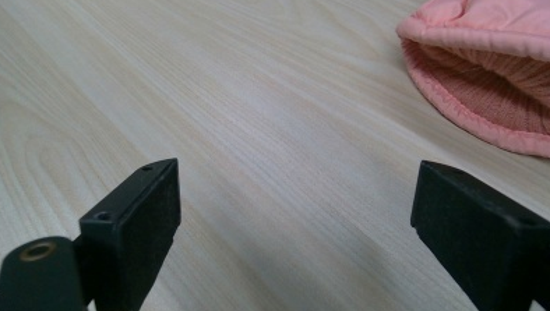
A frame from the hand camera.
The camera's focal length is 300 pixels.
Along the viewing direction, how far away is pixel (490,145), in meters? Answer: Around 0.145 m.
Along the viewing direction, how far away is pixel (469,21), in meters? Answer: Around 0.125 m.
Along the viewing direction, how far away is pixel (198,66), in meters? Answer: Around 0.180 m.
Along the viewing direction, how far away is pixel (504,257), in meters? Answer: Around 0.063 m.
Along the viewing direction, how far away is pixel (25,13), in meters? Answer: Around 0.217 m.
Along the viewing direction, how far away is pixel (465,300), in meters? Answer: Around 0.114 m.
